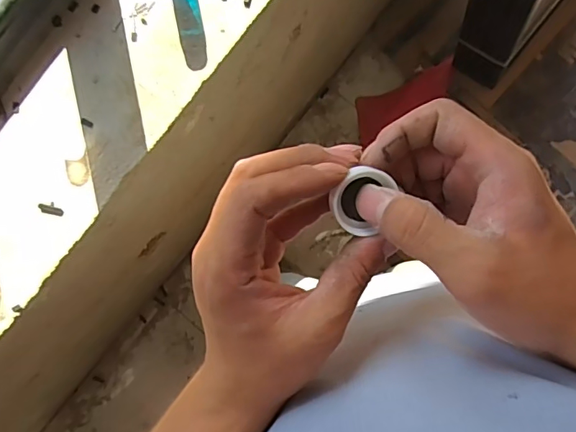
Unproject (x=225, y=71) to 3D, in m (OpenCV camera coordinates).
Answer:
(-0.089, -0.206, 0.676)

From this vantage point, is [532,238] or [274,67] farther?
[274,67]

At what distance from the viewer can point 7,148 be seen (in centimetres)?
66.4

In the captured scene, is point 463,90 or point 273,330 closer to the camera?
point 273,330

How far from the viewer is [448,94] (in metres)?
1.317

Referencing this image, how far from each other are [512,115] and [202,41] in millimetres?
1031

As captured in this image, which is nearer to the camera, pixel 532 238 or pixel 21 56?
pixel 532 238

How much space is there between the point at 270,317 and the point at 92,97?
0.534 meters

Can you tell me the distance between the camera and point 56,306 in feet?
2.406

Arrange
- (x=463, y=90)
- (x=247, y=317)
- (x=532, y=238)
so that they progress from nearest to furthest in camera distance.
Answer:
(x=532, y=238) → (x=247, y=317) → (x=463, y=90)

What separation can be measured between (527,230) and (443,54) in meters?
1.236

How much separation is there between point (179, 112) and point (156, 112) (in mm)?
30

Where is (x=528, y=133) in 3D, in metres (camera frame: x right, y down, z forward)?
(0.679, -0.231, 1.334)

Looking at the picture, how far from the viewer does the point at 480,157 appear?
21.3cm

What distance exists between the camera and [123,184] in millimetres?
656

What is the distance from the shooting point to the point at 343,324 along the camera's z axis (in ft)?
0.755

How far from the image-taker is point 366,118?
1361 mm

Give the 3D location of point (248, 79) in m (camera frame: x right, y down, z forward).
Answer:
(-0.065, -0.222, 0.773)

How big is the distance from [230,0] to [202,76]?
0.106 meters

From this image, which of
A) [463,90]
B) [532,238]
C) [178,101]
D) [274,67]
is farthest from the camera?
[463,90]

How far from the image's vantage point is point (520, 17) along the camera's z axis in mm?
969

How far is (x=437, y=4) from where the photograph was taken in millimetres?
1311

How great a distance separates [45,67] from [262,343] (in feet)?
1.976
